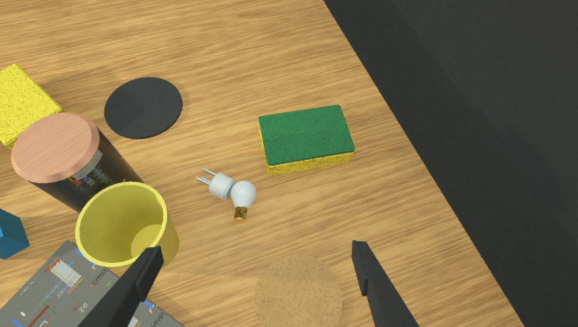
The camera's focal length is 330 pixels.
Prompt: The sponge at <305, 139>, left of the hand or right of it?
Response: right

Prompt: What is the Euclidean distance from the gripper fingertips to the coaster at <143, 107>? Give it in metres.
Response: about 0.352 metres

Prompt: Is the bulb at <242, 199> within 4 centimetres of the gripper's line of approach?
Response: no

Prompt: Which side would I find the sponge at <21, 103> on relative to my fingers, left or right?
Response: left

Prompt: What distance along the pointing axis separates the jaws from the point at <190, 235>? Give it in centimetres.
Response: about 18.2 centimetres

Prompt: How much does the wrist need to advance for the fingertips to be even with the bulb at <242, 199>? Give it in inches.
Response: about 7.6 inches

